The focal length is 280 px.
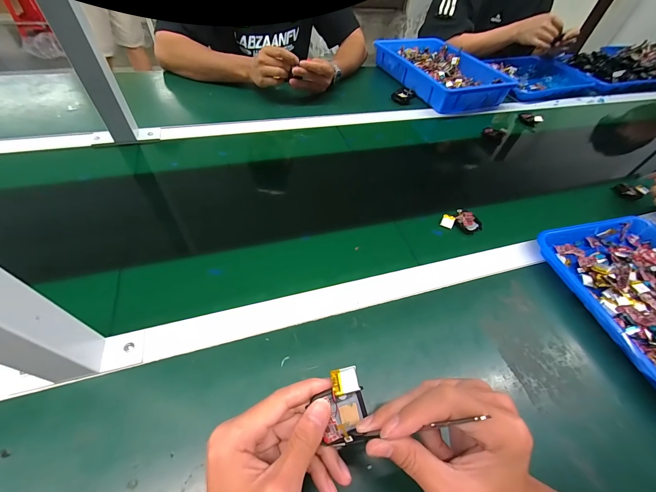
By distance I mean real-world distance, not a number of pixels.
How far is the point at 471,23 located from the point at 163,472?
1.339 metres

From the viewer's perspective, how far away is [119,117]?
0.504 meters

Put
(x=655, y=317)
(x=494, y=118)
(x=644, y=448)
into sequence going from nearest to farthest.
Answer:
(x=644, y=448), (x=655, y=317), (x=494, y=118)

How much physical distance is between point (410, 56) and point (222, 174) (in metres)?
0.684

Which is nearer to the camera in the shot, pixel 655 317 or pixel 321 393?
pixel 321 393

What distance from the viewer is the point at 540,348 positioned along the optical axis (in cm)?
36.2

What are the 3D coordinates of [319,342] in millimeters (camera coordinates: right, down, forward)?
(-10, 116, 340)

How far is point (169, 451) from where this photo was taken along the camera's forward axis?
0.263 metres

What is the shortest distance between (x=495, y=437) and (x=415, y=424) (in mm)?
48

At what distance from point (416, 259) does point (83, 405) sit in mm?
435

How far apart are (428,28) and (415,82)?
44.3 cm

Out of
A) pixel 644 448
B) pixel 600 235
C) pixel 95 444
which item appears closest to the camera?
pixel 95 444

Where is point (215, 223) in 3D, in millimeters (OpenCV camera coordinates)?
(-353, -71, 882)

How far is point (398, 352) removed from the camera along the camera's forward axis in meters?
0.340

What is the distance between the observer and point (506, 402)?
0.201 metres

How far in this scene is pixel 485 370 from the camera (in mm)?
338

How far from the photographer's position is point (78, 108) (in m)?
0.603

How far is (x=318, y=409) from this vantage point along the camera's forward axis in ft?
0.704

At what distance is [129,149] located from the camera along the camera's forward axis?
556 mm

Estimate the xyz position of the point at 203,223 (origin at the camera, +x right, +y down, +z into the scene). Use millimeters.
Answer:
(-377, -68, 853)

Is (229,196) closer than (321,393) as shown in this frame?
No

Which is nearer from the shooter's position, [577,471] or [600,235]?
[577,471]

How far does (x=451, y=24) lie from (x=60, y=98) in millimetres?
1140
